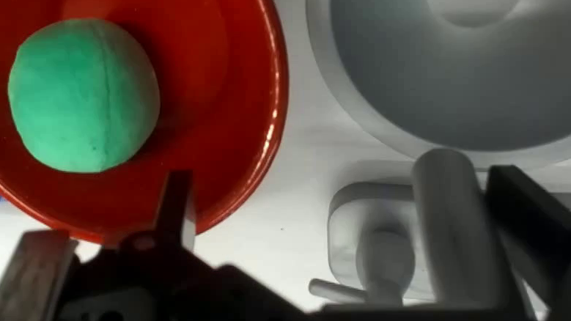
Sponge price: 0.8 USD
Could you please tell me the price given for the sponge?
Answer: The sponge is priced at 0.8 USD.
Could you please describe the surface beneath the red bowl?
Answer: It is a plain white or pale grey surface.
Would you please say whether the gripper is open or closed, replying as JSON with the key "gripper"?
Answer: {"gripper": "open"}
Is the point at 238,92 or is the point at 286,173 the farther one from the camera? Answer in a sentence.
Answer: The point at 286,173 is more distant.
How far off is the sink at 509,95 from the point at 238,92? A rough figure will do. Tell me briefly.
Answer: Around 13 cm, point to point.
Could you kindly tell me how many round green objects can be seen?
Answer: Just one.
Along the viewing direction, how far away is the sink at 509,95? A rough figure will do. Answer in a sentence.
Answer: It's about 27 cm away.
